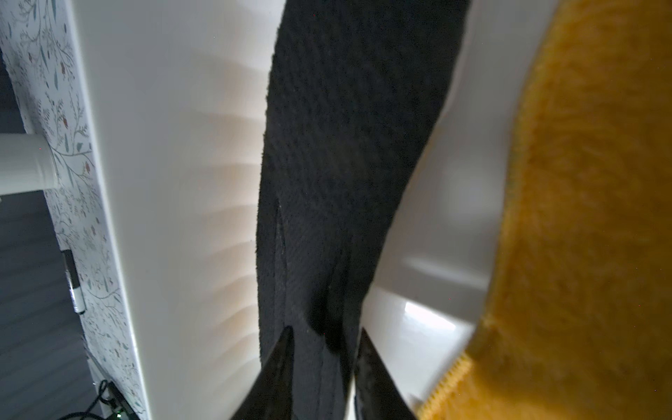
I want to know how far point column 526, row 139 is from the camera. 6.2 cm or so.
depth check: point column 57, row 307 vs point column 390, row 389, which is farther Farther: point column 57, row 307
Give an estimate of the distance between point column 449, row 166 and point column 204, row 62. About 10.4 cm.
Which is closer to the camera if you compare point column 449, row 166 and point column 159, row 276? Point column 449, row 166 is closest.
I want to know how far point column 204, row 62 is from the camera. The depth is 9.9 cm.
